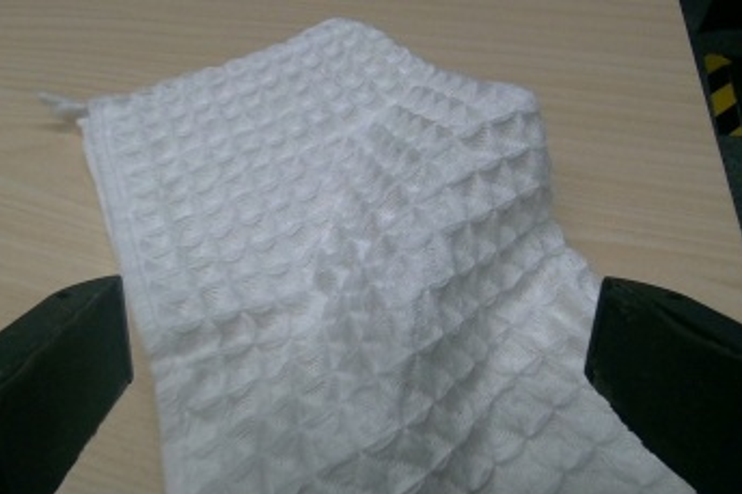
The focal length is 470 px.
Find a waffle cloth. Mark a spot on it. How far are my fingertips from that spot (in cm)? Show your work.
Where the fingertips would meet: pixel (350, 294), depth ≈ 11.2 cm
Waffle cloth: pixel (361, 287), depth ≈ 12.9 cm
Forward = object depth − fingertip depth = 12.9 − 11.2 = 1.7 cm
Right of the fingertips ≈ 0.4 cm
Down from the fingertips ≈ -0.1 cm
Distance = √(forward² + right² + down²) = √(1.7² + 0.4² + (-0.1)²) = 1.7 cm
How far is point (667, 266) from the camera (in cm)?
15.0
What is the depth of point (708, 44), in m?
1.37
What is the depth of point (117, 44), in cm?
26.0
